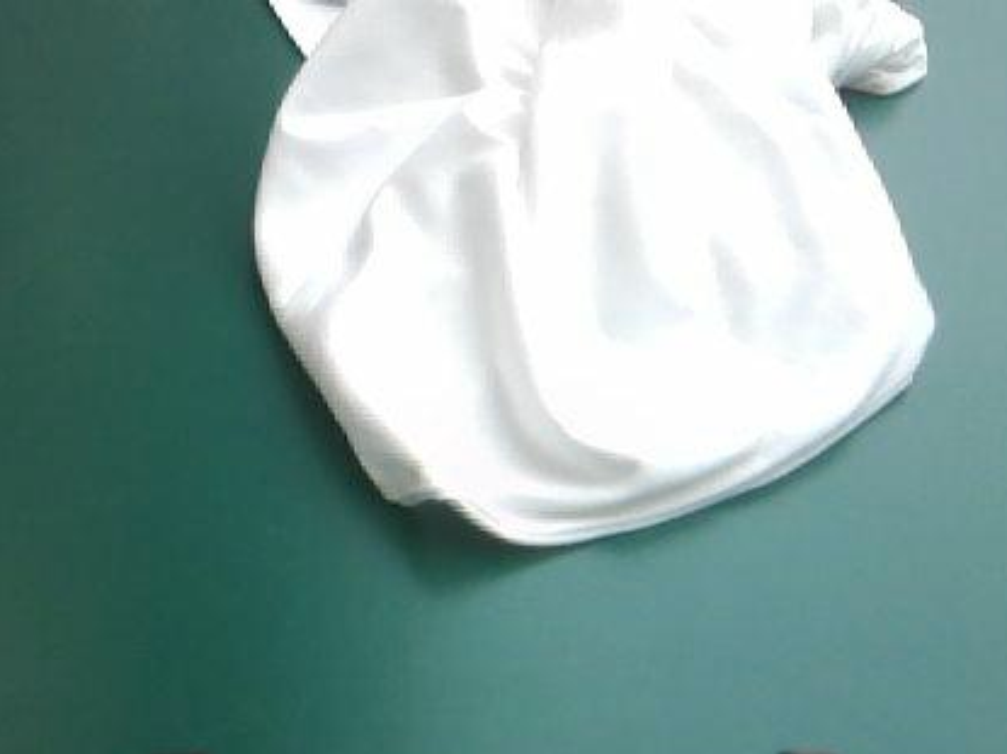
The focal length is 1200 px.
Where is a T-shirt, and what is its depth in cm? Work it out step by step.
Pixel: (590, 267)
Endpoints: (260, 273), (916, 273)
Apparent size = 916 - 260 = 656 px
Real size: about 22.2 cm
Distance = focal length * real size / apparent size = 1200 * 22.2 / 656 = 40.6 cm
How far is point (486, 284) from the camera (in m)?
0.387
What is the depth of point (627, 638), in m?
0.322
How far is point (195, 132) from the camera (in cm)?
46.1
